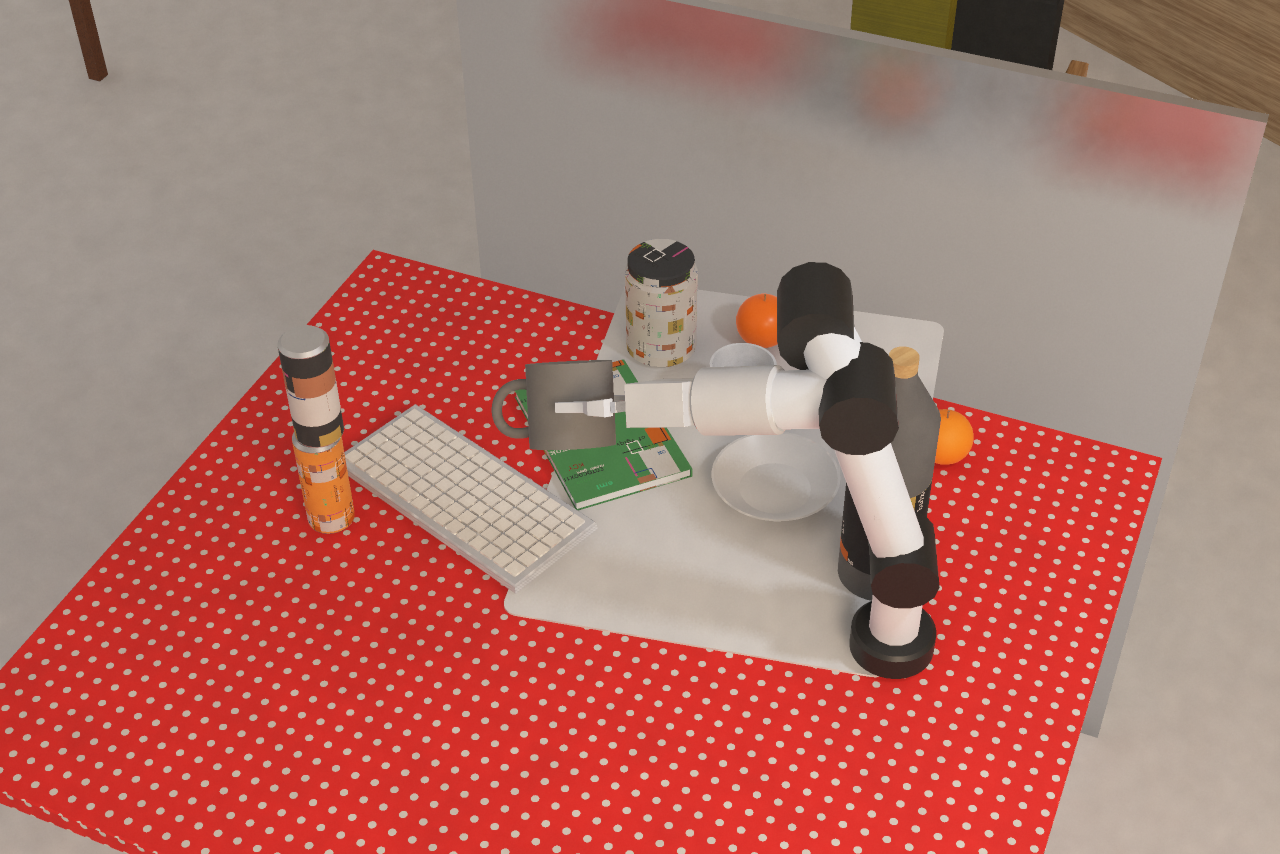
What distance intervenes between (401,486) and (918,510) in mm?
594

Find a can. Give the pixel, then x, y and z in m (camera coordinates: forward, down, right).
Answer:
[311,386], at (1.821, -0.042, -0.342)

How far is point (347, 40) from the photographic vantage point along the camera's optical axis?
14.819 ft

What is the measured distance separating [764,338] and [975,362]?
0.439 m

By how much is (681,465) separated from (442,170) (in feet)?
7.250

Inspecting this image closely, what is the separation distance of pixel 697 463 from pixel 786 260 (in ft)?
1.761

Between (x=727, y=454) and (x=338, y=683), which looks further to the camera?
(x=727, y=454)

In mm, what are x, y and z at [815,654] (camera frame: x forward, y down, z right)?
(1837, 239, 184)

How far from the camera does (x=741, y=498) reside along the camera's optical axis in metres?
2.000

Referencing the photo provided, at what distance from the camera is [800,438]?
80.52 inches

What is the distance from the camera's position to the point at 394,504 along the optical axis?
199.2 centimetres

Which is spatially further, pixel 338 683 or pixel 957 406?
pixel 957 406

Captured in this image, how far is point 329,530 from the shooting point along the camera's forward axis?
1.967m

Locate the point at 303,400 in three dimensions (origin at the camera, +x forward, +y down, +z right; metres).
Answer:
(1.833, -0.028, -0.353)

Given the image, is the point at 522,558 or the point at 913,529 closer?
the point at 913,529

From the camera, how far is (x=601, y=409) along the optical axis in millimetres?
1542

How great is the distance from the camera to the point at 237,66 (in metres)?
4.428

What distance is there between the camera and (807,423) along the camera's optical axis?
1517 mm
